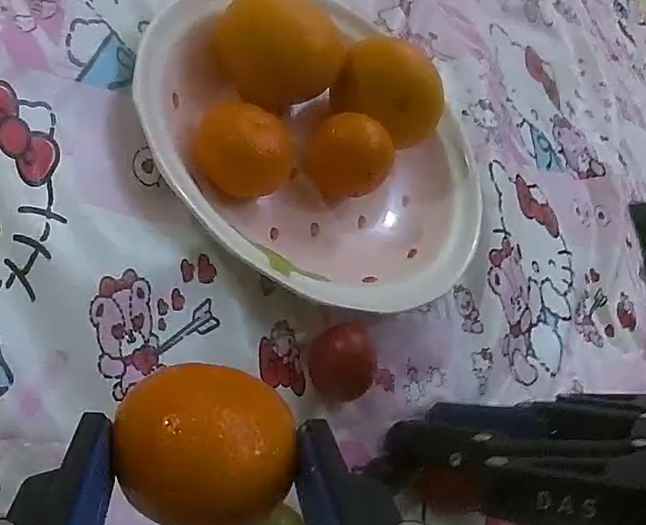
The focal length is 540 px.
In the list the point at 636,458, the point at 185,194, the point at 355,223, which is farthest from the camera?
the point at 355,223

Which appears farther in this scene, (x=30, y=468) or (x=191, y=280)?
(x=191, y=280)

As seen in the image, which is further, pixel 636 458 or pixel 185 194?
pixel 185 194

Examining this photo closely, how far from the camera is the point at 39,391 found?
0.159m

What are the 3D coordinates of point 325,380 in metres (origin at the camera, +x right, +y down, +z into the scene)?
(0.002, 0.049, 0.222)

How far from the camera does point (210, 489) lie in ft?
0.326

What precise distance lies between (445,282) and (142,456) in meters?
0.192

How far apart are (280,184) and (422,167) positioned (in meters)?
0.112

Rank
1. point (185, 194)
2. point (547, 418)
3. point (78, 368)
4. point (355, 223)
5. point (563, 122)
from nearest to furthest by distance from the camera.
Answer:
point (78, 368) < point (185, 194) < point (547, 418) < point (355, 223) < point (563, 122)

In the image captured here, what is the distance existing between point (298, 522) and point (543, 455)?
9.0cm

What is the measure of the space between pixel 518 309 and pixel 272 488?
0.788 ft

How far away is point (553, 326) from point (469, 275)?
7.4 cm

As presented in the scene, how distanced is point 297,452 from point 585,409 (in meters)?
0.163

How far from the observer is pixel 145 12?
25.4 centimetres

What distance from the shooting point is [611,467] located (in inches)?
5.63

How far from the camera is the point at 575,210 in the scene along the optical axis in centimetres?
39.1

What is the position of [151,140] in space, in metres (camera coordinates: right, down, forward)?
(-0.067, -0.050, 0.204)

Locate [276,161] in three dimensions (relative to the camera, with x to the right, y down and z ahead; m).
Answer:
(-0.019, -0.043, 0.230)

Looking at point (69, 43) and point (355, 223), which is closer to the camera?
point (69, 43)

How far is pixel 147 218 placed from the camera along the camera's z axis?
0.201 meters

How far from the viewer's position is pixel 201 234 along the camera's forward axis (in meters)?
0.215

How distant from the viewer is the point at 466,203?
0.303m

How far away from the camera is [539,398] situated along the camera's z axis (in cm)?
29.4
